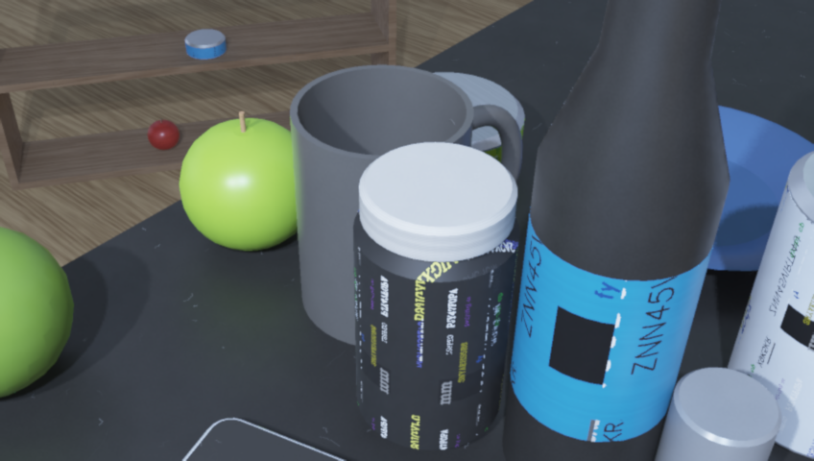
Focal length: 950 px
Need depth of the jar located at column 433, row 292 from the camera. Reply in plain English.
Along the camera's viewing axis, the jar located at column 433, row 292 is 324 mm out.
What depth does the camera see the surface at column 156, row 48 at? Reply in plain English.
The surface at column 156, row 48 lies at roughly 2069 mm from the camera.
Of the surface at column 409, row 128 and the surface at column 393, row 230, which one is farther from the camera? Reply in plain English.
In this photo, of the surface at column 393, row 230 and the surface at column 409, row 128, the more distant one is the surface at column 409, row 128.
